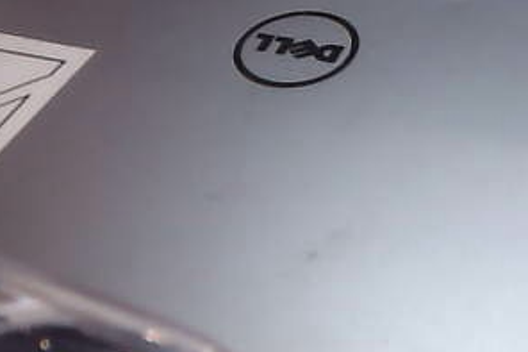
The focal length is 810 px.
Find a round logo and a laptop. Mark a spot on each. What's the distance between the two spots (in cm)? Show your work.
Round logo: pixel (295, 49), depth ≈ 25.7 cm
Laptop: pixel (489, 161), depth ≈ 21.7 cm
Difference in the image plane ≈ 6.9 cm
Depth difference = 25.7 − 21.7 = 4.0 cm
Distance = √(difference in the image plane² + depth difference²) = √(6.9² + 4.0²) = 8.0 cm
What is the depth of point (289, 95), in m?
0.243
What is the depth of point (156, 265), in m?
0.204
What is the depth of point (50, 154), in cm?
23.5
